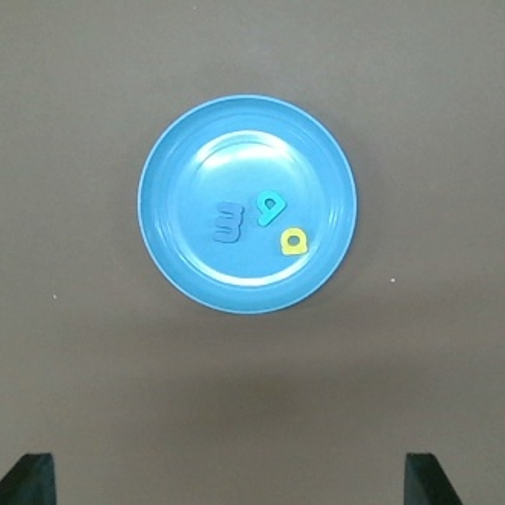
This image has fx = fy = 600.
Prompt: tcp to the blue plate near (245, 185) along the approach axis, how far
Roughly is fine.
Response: 0.40 m

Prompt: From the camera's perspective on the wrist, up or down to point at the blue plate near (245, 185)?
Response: up

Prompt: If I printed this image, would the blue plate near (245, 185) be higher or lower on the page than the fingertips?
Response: higher

